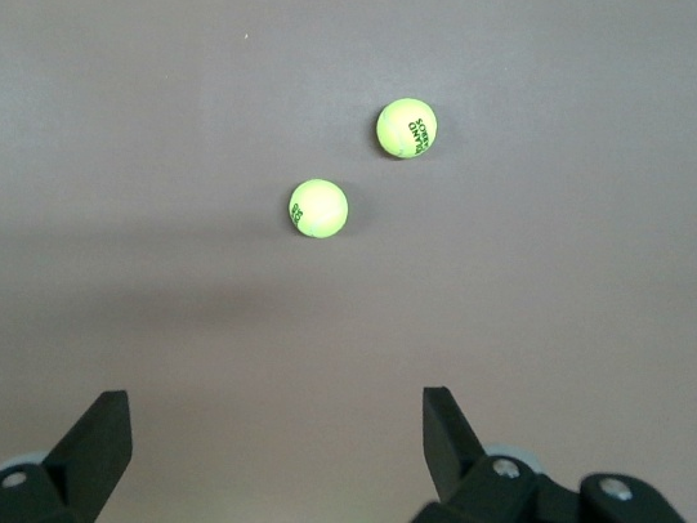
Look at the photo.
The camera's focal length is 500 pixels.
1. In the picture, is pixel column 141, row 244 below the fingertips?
no
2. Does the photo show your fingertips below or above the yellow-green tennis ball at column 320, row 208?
below
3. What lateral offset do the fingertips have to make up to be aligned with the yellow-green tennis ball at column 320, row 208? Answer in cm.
2.7 cm to the right
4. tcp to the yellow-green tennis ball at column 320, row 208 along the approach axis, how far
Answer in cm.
40.4 cm
